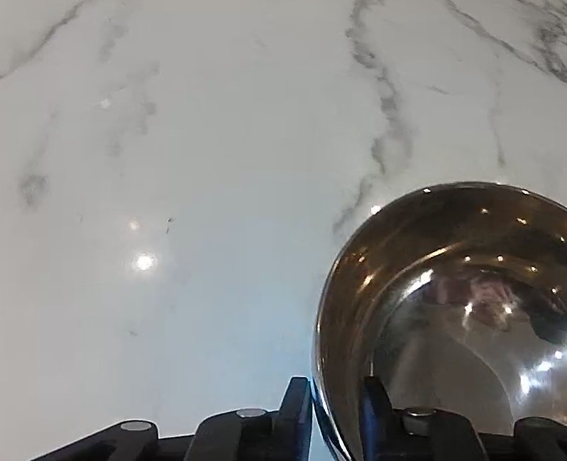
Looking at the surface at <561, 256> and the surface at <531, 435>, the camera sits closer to the surface at <531, 435>.
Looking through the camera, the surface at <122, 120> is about 28.4 cm away.
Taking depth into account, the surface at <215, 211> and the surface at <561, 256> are 15.7 cm apart.
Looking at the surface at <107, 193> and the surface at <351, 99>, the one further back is the surface at <351, 99>.
